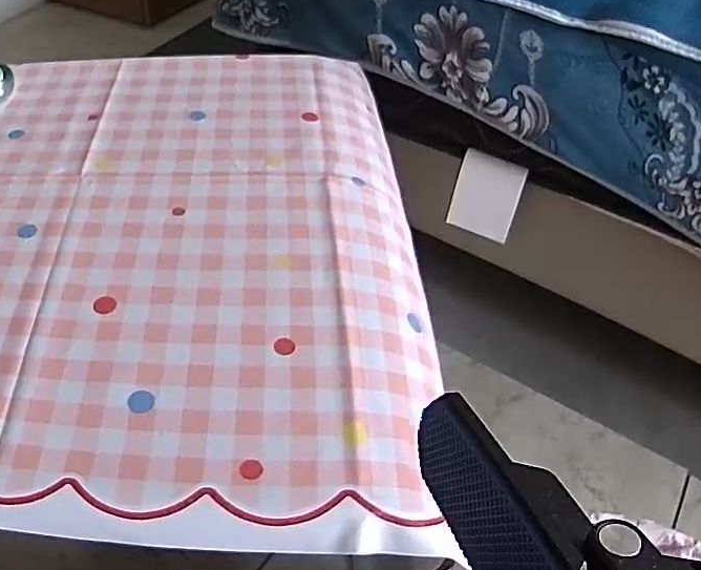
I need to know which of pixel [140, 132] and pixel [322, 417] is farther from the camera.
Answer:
pixel [140, 132]
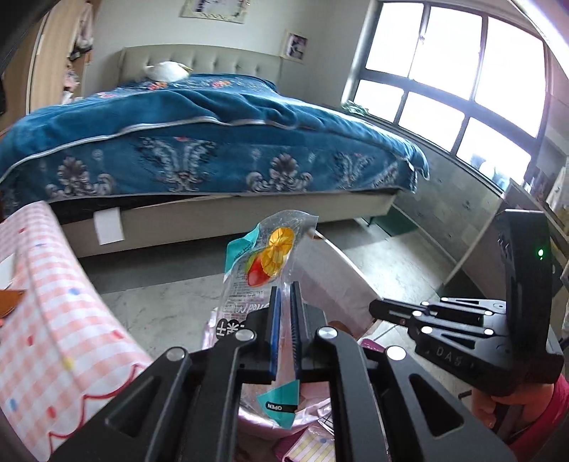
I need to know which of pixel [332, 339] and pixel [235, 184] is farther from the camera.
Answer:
pixel [235, 184]
